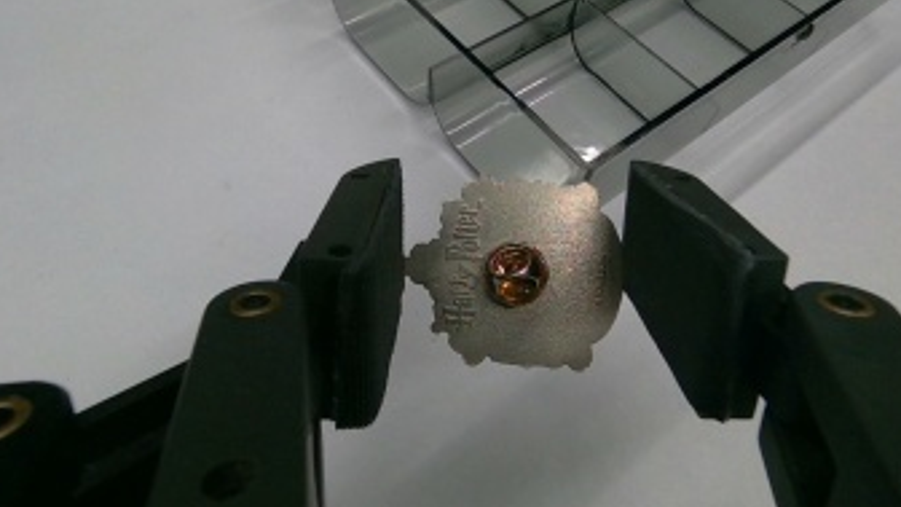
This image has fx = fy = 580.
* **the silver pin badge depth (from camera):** 10.1 cm
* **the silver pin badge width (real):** 3.7 cm
